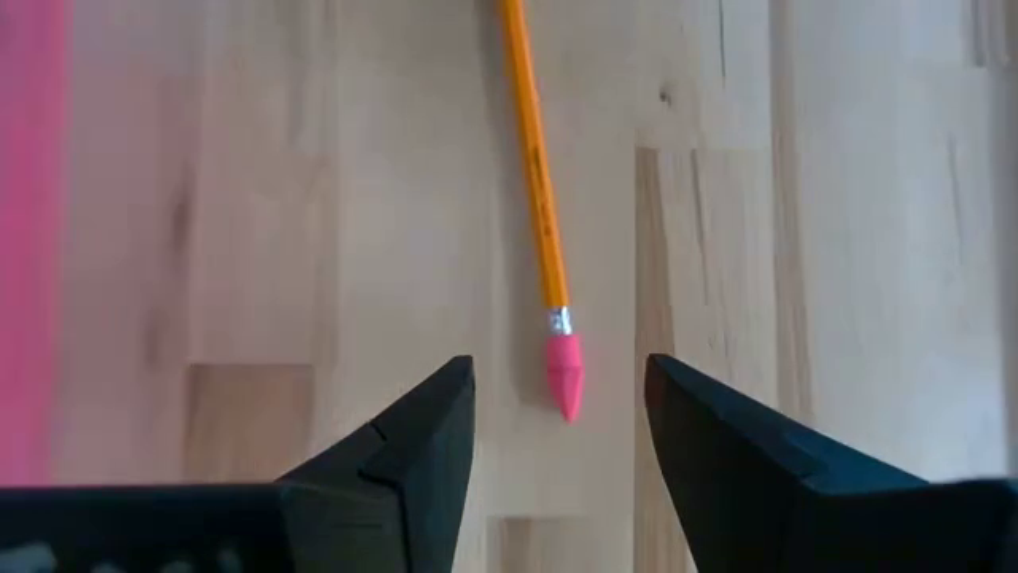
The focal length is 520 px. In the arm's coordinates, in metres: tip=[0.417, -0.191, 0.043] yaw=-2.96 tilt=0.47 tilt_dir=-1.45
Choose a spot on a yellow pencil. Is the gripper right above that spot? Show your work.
Yellow pencil: at (563, 341)
Going straight down, the gripper lands at: (545, 365)
Error right in the image ≈ 0.005 m
Error up in the image ≈ 0.007 m
Image right, in the arm's axes = (cos(yaw), sin(yaw)) = (cos(-2.96), sin(-2.96)) = (-0.984, -0.181)
Image up, in the arm's axes = (-sin(yaw), cos(yaw)) = (0.181, -0.984)
Move = error right × image right + error up × image up = 0.005 × (-0.984, -0.181) + 0.007 × (0.181, -0.984) = (-0.004, -0.008) m
New position = tip + move = (0.417, -0.191) + (-0.004, -0.008) = (0.413, -0.199) m
Length of the move = √((-0.004)² + (-0.008)²) = 0.009 m
Lined up (within 0.02 m)? 0.009 < 0.02, so yes
